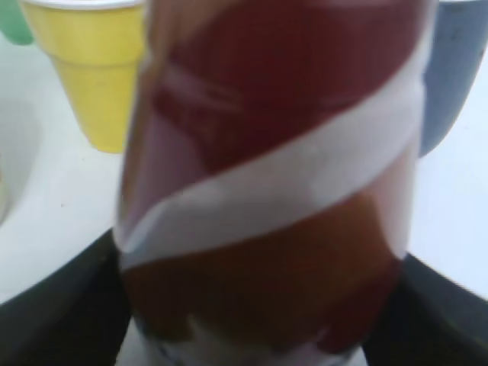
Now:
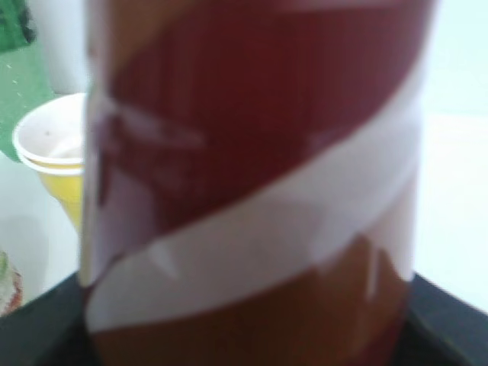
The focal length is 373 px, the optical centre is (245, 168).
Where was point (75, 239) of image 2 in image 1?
[75, 129]
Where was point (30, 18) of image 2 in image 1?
out of view
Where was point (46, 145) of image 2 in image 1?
out of view
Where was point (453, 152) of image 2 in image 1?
out of view
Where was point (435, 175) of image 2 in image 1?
out of view
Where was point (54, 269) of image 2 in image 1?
[43, 159]
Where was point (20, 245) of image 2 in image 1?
[4, 128]
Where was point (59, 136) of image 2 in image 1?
out of view
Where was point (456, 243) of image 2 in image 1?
out of view
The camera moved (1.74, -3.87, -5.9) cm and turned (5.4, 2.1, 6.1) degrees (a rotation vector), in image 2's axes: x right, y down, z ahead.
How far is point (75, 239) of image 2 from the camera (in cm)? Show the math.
Same point in image 1: (75, 129)
Lens distortion: small
Without the rotation = (75, 129) rotated by (-5.4, -2.1, -6.1) degrees = (57, 183)
Shift in y = 183 - 239 = -56 px
Pixels from centre = 183 - 168 = 15 px
Depth = (focal length * move down - pixels from centre * move ahead) / shift = (373 * (-3.87) - 15 * (-5.9)) / (-56) = (-1443.51 - (-88.5)) / (-56) = -1355.01 / (-56) = 24.2 cm
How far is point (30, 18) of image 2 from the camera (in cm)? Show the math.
Same point in image 1: out of view, so can't triangulate
Estimated depth: about 26.7 cm
